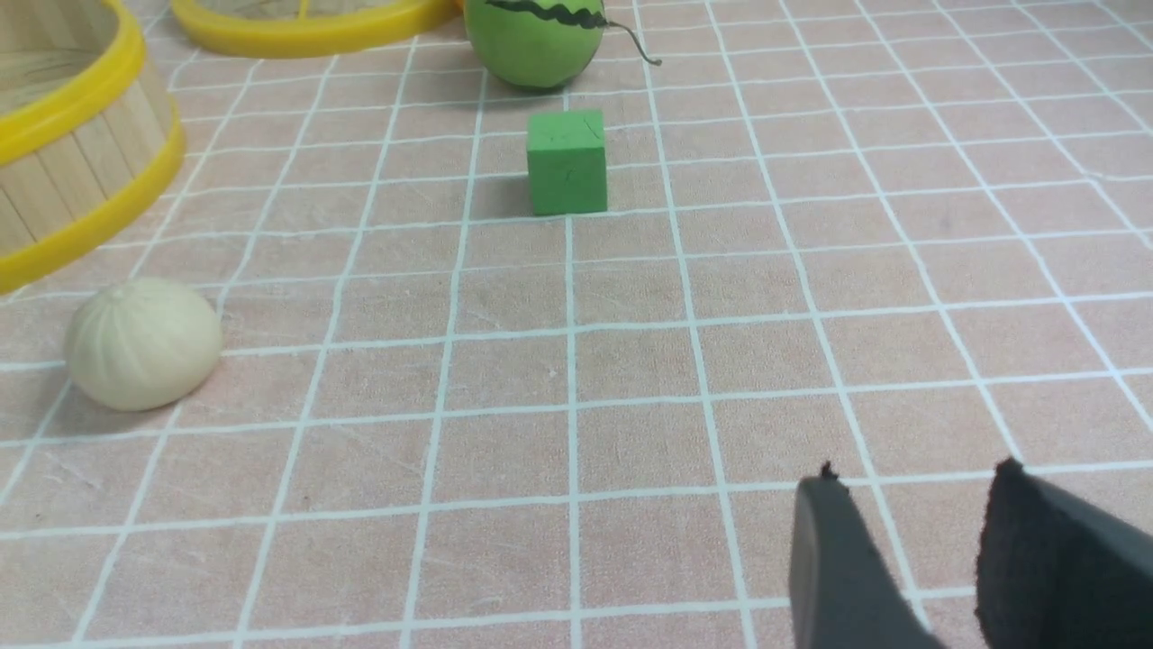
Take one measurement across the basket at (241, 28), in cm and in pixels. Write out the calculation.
Real size ~ 16.1 cm
Edges: (184, 29), (432, 29)
Apparent size = 432 - 184 = 248 px
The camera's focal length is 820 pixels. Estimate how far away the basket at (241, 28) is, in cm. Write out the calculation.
Depth = focal length * real size / apparent size = 820 * 16.1 / 248 = 53.2 cm
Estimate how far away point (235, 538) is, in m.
0.263
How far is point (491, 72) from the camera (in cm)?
48.7
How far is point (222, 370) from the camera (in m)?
0.319
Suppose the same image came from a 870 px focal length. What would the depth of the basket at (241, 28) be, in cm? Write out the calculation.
Depth = focal length * real size / apparent size = 870 * 16.1 / 248 = 56.5 cm
